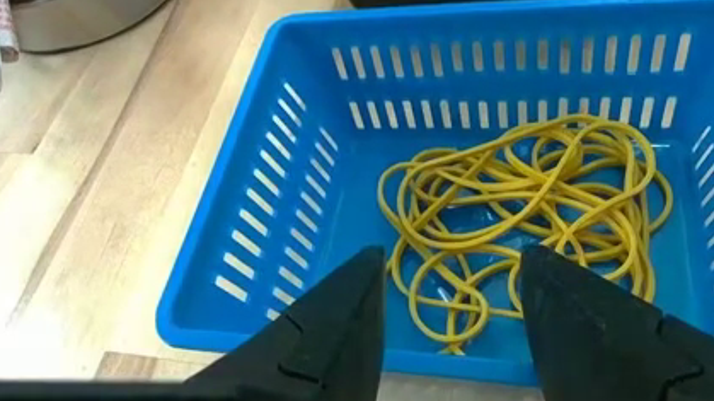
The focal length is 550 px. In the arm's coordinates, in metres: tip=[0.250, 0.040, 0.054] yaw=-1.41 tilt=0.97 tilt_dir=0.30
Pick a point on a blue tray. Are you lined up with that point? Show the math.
Blue tray: pixel (264, 249)
Going straight down, the gripper lands at: (486, 361)
Gap right in the picture ≈ -0.063 m
Gap up in the picture ≈ 0.029 m
Picture right, in the arm's axes = (cos(yaw), sin(yaw)) = (cos(-1.41), sin(-1.41)) = (0.160, -0.987)
Picture up, in the arm's axes = (-sin(yaw), cos(yaw)) = (0.987, 0.160)
Move = gap right * picture right + gap up * picture up = -0.063 * (0.160, -0.987) + 0.029 * (0.987, 0.160) = (0.019, 0.067) m
New position = tip + move = (0.250, 0.040) + (0.019, 0.067) = (0.269, 0.107) m
Length of the move = sqrt(0.019^2 + 0.067^2) = 0.070 m
Lined up (within 0.02 m)? 0.070 >= 0.02, so no
